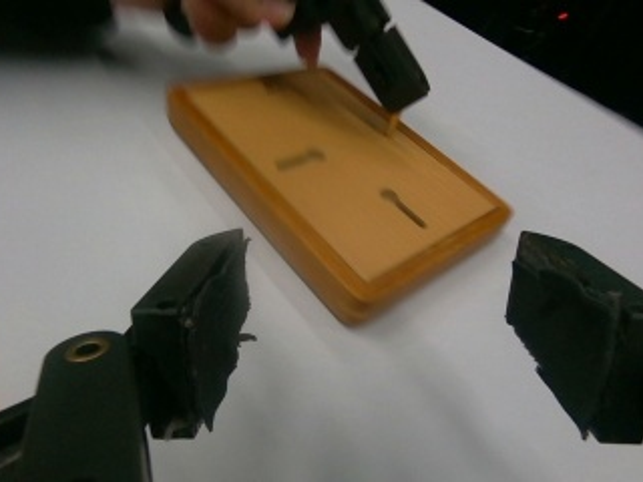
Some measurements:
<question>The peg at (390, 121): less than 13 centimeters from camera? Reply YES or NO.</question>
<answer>NO</answer>
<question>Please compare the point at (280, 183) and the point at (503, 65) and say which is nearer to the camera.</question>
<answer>The point at (280, 183)</answer>
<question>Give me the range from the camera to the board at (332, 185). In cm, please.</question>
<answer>21.8 centimeters</answer>
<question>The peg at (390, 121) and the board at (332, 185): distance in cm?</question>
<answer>7.0 centimeters</answer>
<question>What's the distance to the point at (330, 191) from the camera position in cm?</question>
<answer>21.5 centimeters</answer>
